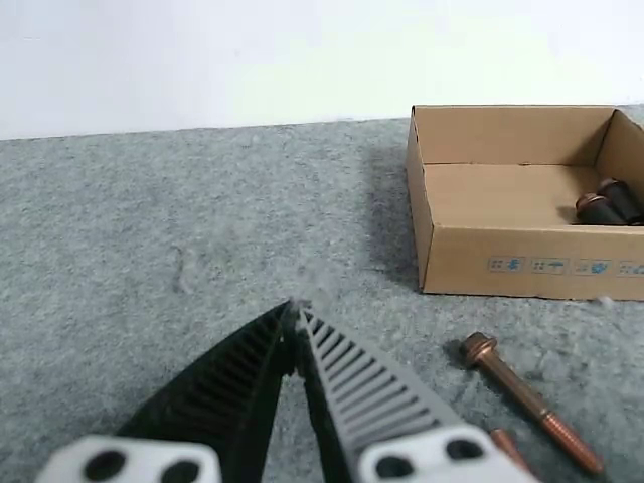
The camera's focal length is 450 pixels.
Question: Report the depth value at the box at x=522, y=268.
Answer: about 245 millimeters

Question: Report the depth value at the surface at x=419, y=154.
Answer: about 297 millimeters

Question: Report the depth value at the surface at x=515, y=94.
Answer: about 439 millimeters

Question: Report the depth value at the surface at x=465, y=277.
Answer: about 253 millimeters

Question: Report the depth value at the surface at x=154, y=303.
Answer: about 272 millimeters

Question: Report the depth value at the surface at x=638, y=67.
Answer: about 425 millimeters

Question: Guess how far the surface at x=52, y=246 is from the lens.
Answer: about 319 millimeters

